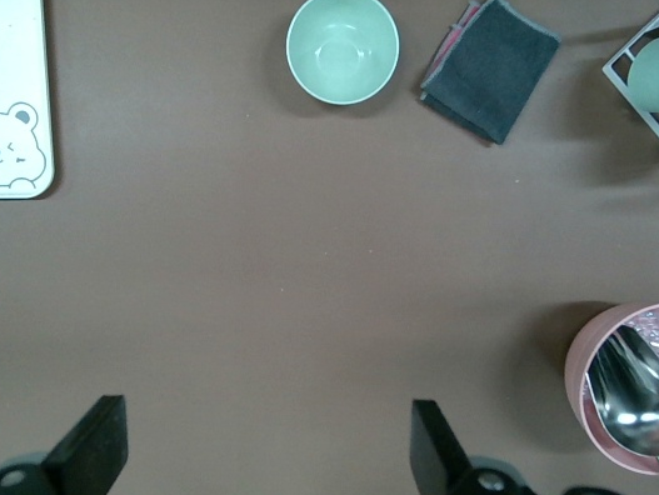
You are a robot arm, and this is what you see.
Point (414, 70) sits 570 millimetres from the camera.
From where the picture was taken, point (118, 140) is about 556 millimetres away.
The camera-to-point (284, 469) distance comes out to 624 millimetres.
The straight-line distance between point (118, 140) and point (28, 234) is 159 millimetres.
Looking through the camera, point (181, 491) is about 619 millimetres away.
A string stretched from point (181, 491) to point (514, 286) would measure 497 millimetres.
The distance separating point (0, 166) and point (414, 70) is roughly 503 millimetres.
